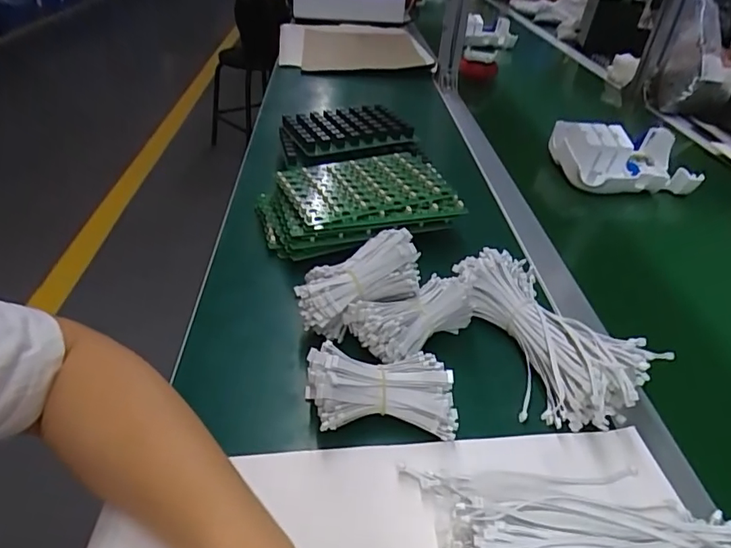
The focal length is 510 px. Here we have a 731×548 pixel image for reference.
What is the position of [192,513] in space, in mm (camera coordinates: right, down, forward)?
(-90, 124, 263)

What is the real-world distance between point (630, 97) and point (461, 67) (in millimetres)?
395

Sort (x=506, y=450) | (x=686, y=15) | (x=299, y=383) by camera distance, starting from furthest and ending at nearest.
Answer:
(x=686, y=15), (x=299, y=383), (x=506, y=450)

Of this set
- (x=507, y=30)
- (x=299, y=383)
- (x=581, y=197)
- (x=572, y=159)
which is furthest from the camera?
(x=507, y=30)

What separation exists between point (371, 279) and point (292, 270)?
0.125 meters

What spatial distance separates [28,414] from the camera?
32.9 cm

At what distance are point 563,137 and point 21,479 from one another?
2.804 ft

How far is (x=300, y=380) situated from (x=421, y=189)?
0.271m

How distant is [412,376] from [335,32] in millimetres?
1202

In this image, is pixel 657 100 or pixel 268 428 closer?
pixel 268 428

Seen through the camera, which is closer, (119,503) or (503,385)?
(119,503)

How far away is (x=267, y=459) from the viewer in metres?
0.357

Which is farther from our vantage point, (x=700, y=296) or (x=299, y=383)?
(x=700, y=296)

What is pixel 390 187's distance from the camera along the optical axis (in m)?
0.580

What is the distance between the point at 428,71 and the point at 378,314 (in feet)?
2.685

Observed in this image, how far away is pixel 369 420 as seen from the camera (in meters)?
0.379

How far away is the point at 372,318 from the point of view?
409 mm

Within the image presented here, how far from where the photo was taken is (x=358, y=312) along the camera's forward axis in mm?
417

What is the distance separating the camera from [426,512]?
33.3 cm

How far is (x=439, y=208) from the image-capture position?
0.561 meters

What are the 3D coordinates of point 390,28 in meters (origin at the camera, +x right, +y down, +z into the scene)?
(0.073, -0.718, 1.483)

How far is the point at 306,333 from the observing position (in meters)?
0.457

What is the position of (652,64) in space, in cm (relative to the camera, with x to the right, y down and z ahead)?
(57.5, -42.0, 101.5)
